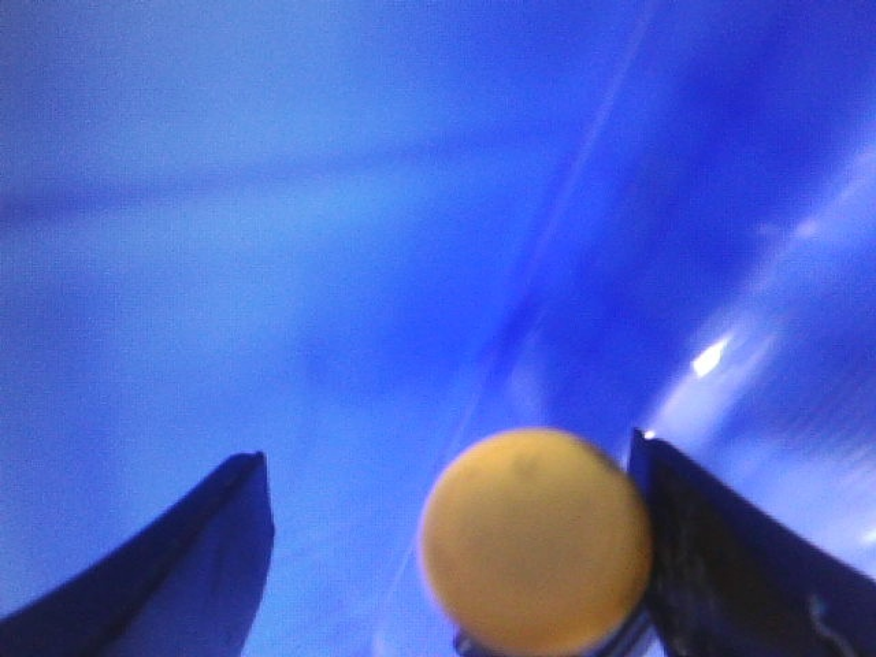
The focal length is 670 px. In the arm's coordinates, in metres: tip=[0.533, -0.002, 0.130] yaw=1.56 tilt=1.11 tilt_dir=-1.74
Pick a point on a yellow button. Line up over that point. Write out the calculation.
Yellow button: at (533, 539)
Where the gripper would land: (451, 497)
Gap right in the image ≈ 0.019 m
Gap up in the image ≈ 0.000 m
Image right, in the arm's axes = (cos(yaw), sin(yaw)) = (cos(1.56), sin(1.56)) = (0.011, 1.000)
Image up, in the arm's axes = (-sin(yaw), cos(yaw)) = (-1.000, 0.011)
Move = gap right × image right + gap up × image up = 0.019 × (0.011, 1.000) + 0.000 × (-1.000, 0.011) = (0.000, 0.019) m
Target = tip + move = (0.533, -0.002) + (0.000, 0.019) = (0.533, 0.017) m
Distance to move = √(0.000² + 0.019²) = 0.019 m
Lined up before moving (within 0.02 m)? 0.019 < 0.02, so yes
